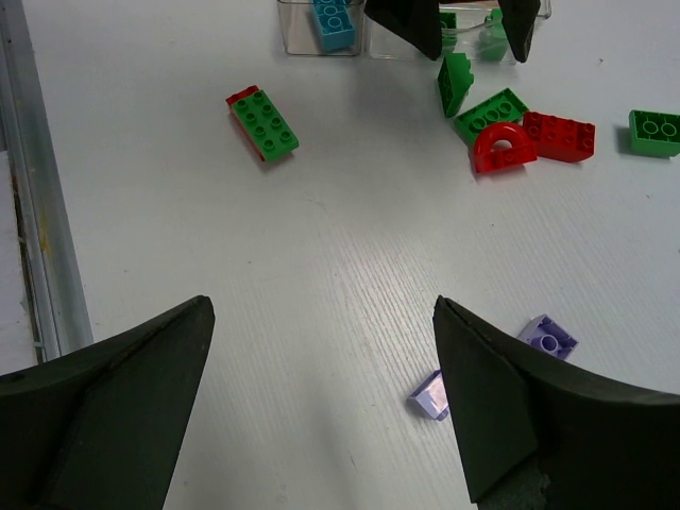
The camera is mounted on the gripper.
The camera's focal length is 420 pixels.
(1) In the horizontal range covered by the red lego near column 565, row 140 and the green brick near column 454, row 80, is the red lego near column 565, row 140 at the right or left end?
Solution: Right
(2) Suppose a grasp at the current spot misses the red lego near column 565, row 140. Seen from the camera, which side of the empty grasp is the red lego near column 565, row 140 on, right or left?
Solution: Right
(3) To approach the green lego near column 655, row 132 from the side away from the green brick near column 454, row 80, do I come in from the right or left, in the camera view?
Solution: Right
(4) Suppose a half-photo thumbnail must exclude the green lego near column 655, row 132. Which half, right or left, should it show?
Solution: Left
